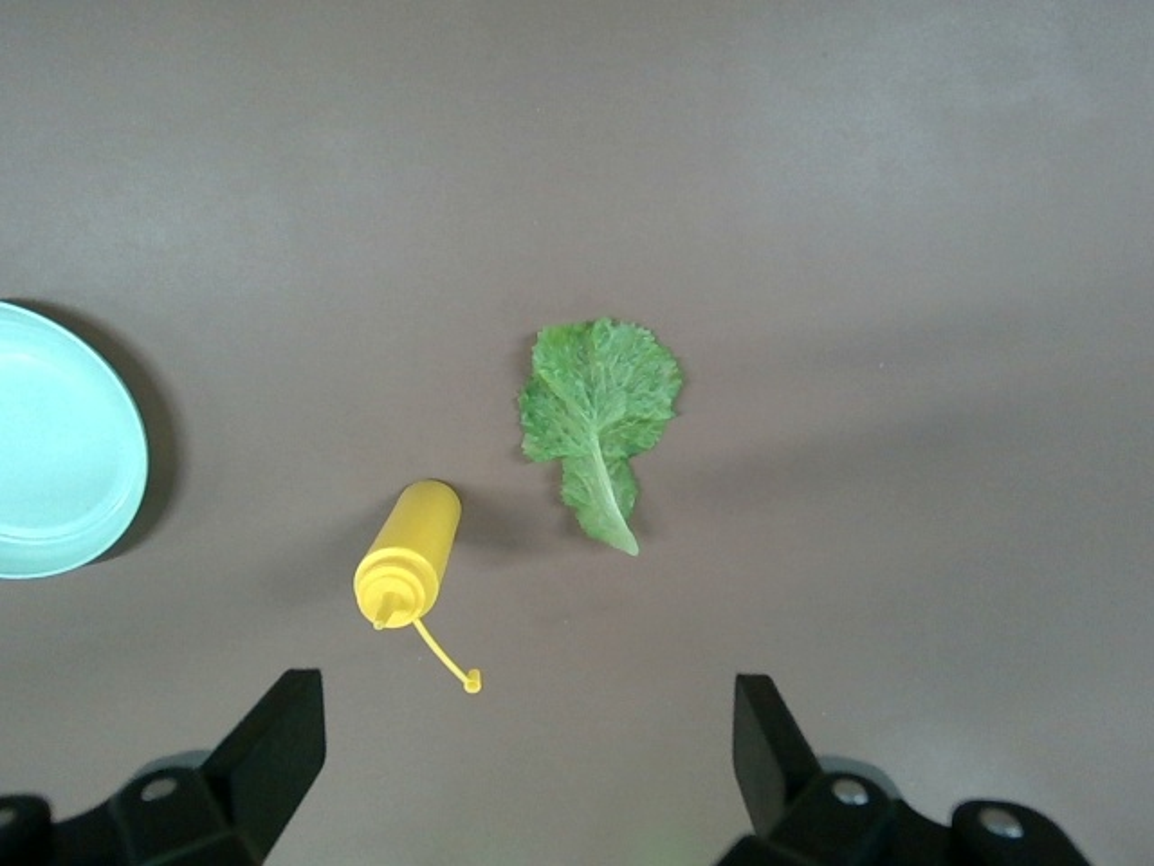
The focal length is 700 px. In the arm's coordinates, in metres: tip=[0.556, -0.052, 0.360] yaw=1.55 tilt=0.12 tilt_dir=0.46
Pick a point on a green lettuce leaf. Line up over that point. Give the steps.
Green lettuce leaf: pixel (599, 396)
Spot straight below the gripper: (535, 411)
Offset right in the picture ≈ 0.046 m
Offset up in the picture ≈ 0.013 m
Picture right, in the arm's axes = (cos(yaw), sin(yaw)) = (cos(1.55), sin(1.55)) = (0.021, 1.000)
Picture up, in the arm's axes = (-sin(yaw), cos(yaw)) = (-1.000, 0.021)
Move = offset right · picture right + offset up · picture up = 0.046 · (0.021, 1.000) + 0.013 · (-1.000, 0.021) = (-0.012, 0.046) m
New position = tip + move = (0.556, -0.052) + (-0.012, 0.046) = (0.544, -0.006) m
Length of the move = √((-0.012)² + 0.046²) = 0.048 m
Lined up before moving (within 0.02 m)? 0.048 ≥ 0.02, so no
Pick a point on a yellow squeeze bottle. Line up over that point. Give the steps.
Yellow squeeze bottle: pixel (402, 567)
Spot straight below the gripper: (535, 411)
Offset right in the picture ≈ -0.075 m
Offset up in the picture ≈ -0.061 m
Picture right, in the arm's axes = (cos(yaw), sin(yaw)) = (cos(1.55), sin(1.55)) = (0.021, 1.000)
Picture up, in the arm's axes = (-sin(yaw), cos(yaw)) = (-1.000, 0.021)
Move = offset right · picture right + offset up · picture up = -0.075 · (0.021, 1.000) + (-0.061) · (-1.000, 0.021) = (0.059, -0.076) m
New position = tip + move = (0.556, -0.052) + (0.059, -0.076) = (0.615, -0.128) m
Length of the move = √(0.059² + (-0.076)²) = 0.096 m
Lined up before moving (within 0.02 m)? 0.096 ≥ 0.02, so no
